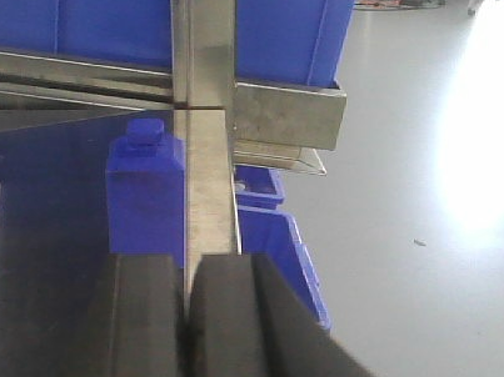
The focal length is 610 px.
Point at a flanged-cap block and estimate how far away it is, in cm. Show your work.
Pixel: (148, 191)
Edge pixels: (106, 192), (184, 192)
Apparent size = 184 - 106 = 78 px
Physical size: about 4.5 cm
Distance = focal length * physical size / apparent size = 610 * 4.5 / 78 = 35.2 cm
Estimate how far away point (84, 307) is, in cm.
34.8
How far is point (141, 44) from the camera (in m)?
0.69
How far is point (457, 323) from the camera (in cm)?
153.9
